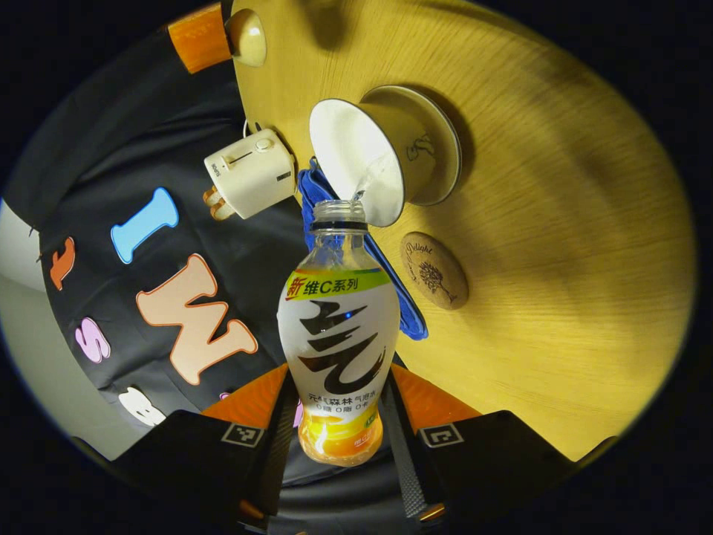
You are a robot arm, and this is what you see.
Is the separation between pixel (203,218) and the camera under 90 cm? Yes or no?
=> Yes.
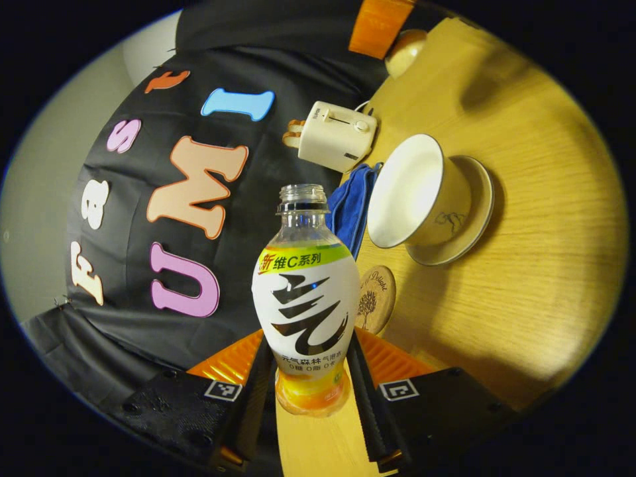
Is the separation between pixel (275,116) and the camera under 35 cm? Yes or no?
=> No.
